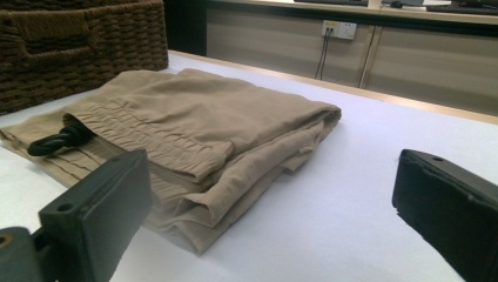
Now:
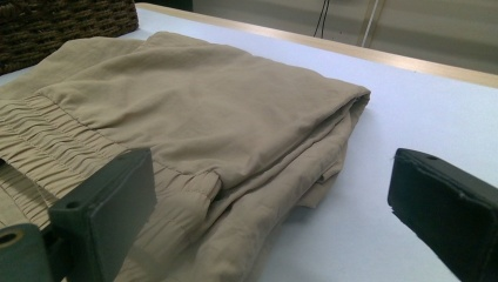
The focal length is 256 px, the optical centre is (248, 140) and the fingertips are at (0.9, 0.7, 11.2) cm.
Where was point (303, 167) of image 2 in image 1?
[284, 140]
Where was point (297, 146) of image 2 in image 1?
[283, 133]
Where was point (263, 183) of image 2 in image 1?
[258, 149]
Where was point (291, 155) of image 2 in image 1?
[278, 137]
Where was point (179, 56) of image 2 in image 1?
[202, 84]
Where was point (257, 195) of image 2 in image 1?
[255, 155]
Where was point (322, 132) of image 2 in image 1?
[301, 128]
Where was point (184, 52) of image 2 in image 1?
[206, 81]
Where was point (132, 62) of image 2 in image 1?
[170, 86]
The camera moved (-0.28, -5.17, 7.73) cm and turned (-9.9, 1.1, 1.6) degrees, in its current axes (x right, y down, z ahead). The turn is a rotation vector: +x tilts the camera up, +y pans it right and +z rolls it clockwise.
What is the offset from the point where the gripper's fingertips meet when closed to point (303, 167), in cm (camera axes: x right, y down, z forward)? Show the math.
In image 1: (284, 140)
Lens distortion: small
Without the rotation = (284, 140) rotated by (9.9, -1.1, -1.6) degrees = (279, 94)
Shift in y = 94 − 167 = -73 px
Pixels from centre = 94 − 140 = -46 px
Depth = (focal length × move down − pixels from centre × move ahead) ÷ shift = (256 × (-5.17) − (-46) × 7.73) ÷ (-73) = (-1323.52 − (-355.58)) ÷ (-73) = -967.94 ÷ (-73) = 13.3 cm
Right of the camera = (x − centre x) × depth ÷ focal length = (303 − 248) × 13.3 ÷ 256 = 2.9 cm
Down from the camera = (y − centre y) × depth ÷ focal length = (167 − 140) × 13.3 ÷ 256 = 1.4 cm
Offset = (right, down, depth) − fingertips = (2.9, 1.4, 13.3) − (0.9, 0.7, 11.2) = (2.0, 0.7, 2.1) cm
If I closed now, would that point be between the fingertips? no
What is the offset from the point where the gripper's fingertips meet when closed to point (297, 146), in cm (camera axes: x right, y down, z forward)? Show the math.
In image 1: (283, 133)
Lens distortion: small
Without the rotation = (283, 133) rotated by (9.9, -1.1, -1.6) degrees = (278, 87)
Shift in y = 87 − 146 = -59 px
Pixels from centre = 87 − 140 = -53 px
Depth = (focal length × move down − pixels from centre × move ahead) ÷ shift = (256 × (-5.17) − (-53) × 7.73) ÷ (-59) = (-1323.52 − (-409.69)) ÷ (-59) = -913.83 ÷ (-59) = 15.5 cm
Right of the camera = (x − centre x) × depth ÷ focal length = (297 − 248) × 15.5 ÷ 256 = 3.0 cm
Down from the camera = (y − centre y) × depth ÷ focal length = (146 − 140) × 15.5 ÷ 256 = 0.4 cm
Offset = (right, down, depth) − fingertips = (3.0, 0.4, 15.5) − (0.9, 0.7, 11.2) = (2.1, -0.3, 4.3) cm
If I closed now, would that point be between the fingertips? no
